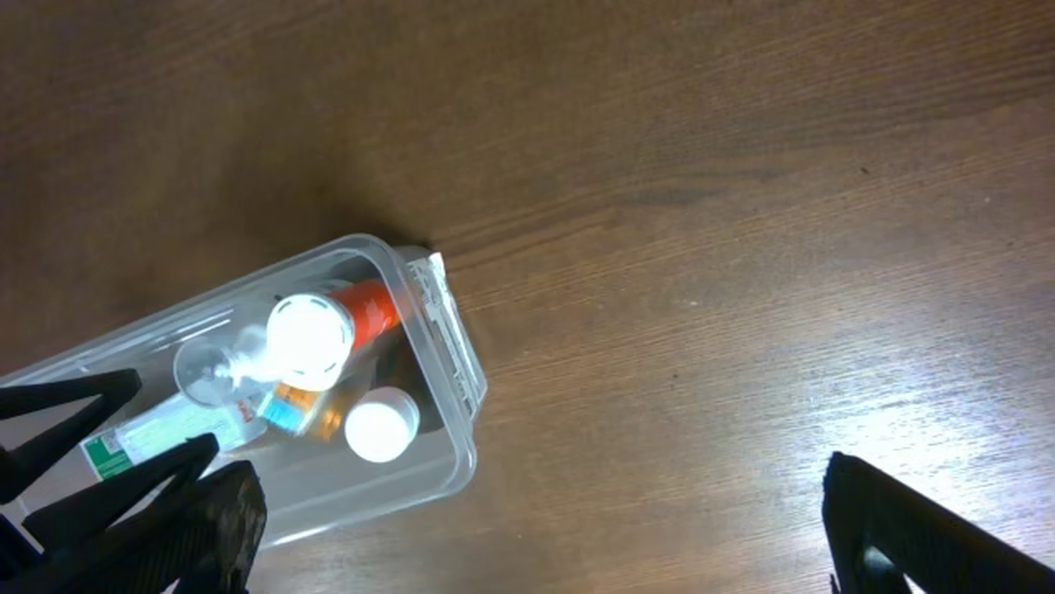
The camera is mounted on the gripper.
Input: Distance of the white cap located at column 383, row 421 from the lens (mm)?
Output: 239 mm
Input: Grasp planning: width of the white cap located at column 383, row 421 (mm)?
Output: 34 mm
